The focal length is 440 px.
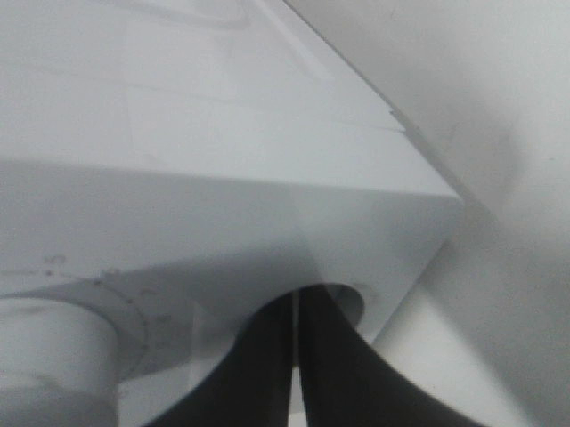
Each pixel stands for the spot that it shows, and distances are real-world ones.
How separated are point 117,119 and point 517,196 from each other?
0.321 ft

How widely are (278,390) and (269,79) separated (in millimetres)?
87

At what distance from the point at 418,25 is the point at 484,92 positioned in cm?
4.2

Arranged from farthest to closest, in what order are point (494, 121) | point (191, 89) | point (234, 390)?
1. point (494, 121)
2. point (191, 89)
3. point (234, 390)

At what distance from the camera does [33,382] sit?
0.228 feet

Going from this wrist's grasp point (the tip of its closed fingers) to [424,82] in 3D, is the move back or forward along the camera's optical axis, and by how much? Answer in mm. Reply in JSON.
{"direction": "forward", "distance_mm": 30}

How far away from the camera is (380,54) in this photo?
0.569 feet

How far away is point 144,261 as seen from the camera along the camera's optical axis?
84 millimetres

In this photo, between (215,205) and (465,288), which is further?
(465,288)

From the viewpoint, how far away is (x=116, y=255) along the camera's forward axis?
80mm

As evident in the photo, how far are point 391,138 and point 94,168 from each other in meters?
0.086

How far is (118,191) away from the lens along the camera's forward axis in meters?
0.074

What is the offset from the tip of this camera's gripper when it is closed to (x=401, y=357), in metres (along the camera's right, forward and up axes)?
(0.037, 0.026, -0.021)

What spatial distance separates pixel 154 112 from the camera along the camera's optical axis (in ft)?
0.291

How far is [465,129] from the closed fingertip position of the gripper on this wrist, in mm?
75

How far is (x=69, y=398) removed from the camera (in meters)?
0.073

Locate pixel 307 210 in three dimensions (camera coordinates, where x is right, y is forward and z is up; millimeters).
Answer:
(5, 92, -3)

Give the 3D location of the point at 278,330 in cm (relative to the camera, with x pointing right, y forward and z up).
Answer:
(-0.1, 9.1, -2.7)

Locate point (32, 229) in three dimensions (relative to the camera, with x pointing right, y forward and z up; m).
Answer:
(-0.040, 0.072, -0.005)

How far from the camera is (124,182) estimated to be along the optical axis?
2.89 inches

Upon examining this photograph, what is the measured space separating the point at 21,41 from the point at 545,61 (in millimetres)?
122

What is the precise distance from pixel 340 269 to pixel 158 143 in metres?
0.052

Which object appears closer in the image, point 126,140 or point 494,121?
point 126,140

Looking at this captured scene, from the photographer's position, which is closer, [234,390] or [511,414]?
[234,390]

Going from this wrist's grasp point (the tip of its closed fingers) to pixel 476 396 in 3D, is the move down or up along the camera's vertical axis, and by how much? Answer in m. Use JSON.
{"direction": "down", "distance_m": 0.022}

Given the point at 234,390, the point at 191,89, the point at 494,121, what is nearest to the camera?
the point at 234,390

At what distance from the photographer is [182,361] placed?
0.105m
